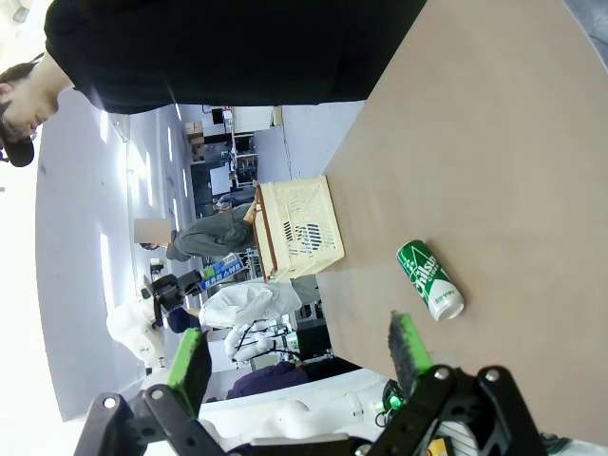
Q1. Guess how far the surface at 543,300 is from the lens. Reply in plain English.
A1. It's about 31 cm away.

Q2. Along the camera's viewing axis, how much farther is the surface at 196,148 than the Shopping basket at 304,234? Reply in plain English.
A2. 414 cm farther.

Q3. From the camera, how far is the surface at 560,228? Reply in plain English.
A3. About 27 cm from the camera.

